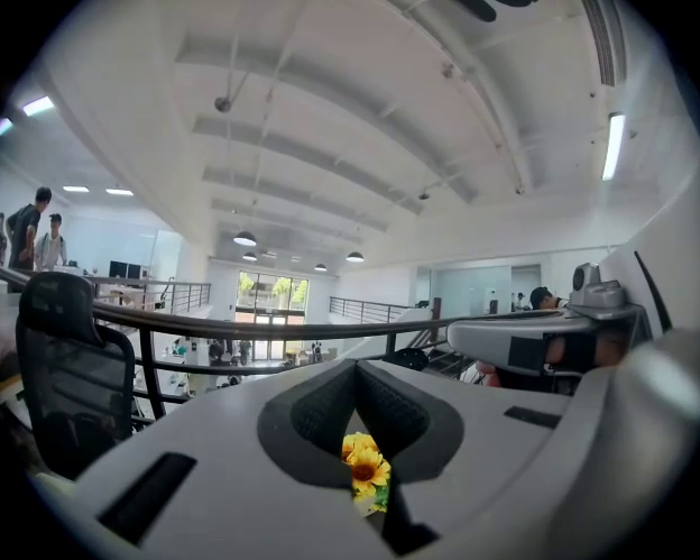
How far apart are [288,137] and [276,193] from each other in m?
1.706

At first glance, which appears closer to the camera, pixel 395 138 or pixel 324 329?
pixel 324 329

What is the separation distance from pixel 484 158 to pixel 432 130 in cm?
119.3

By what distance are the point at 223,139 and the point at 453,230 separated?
558.9cm

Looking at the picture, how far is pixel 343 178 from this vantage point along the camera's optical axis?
3566 millimetres

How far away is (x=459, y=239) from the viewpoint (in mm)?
3873

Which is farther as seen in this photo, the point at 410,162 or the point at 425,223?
the point at 425,223

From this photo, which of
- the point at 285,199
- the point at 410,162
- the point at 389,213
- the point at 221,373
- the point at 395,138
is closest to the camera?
the point at 221,373

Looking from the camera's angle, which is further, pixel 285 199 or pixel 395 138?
pixel 285 199

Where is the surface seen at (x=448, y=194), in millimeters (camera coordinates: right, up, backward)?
(2386, 2080, -3527)

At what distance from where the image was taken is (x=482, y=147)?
6.494ft

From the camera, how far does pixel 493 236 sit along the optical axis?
3234 mm

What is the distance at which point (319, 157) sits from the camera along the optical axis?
2.987 meters

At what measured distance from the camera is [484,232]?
3.406 meters

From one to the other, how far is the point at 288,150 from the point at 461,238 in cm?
443.3

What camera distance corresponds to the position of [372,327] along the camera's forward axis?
1073 millimetres

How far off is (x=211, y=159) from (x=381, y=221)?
5.271 m

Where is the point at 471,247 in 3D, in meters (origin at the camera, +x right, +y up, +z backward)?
(3.013, 0.801, -3.630)

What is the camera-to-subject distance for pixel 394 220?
18.427ft

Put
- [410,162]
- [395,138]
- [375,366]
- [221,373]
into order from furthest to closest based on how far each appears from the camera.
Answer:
[410,162]
[395,138]
[221,373]
[375,366]

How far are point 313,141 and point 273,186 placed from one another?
183.0 cm

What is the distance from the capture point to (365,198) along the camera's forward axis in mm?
4395

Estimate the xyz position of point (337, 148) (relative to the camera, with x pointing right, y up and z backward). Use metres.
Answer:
(-0.259, 2.520, -2.773)
